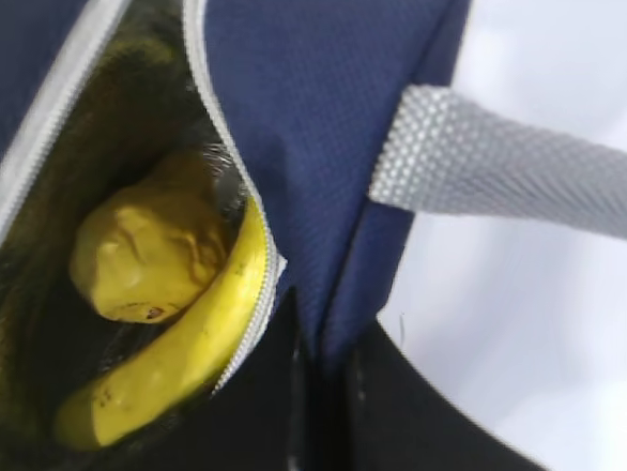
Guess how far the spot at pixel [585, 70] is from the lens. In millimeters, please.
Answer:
It's 249 millimeters away.
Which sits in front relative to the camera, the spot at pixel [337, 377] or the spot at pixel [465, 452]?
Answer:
The spot at pixel [465, 452] sits closer.
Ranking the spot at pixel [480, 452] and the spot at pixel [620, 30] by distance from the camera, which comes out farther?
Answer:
The spot at pixel [620, 30] is further away.
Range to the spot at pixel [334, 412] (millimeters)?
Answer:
Looks like 89 millimeters.
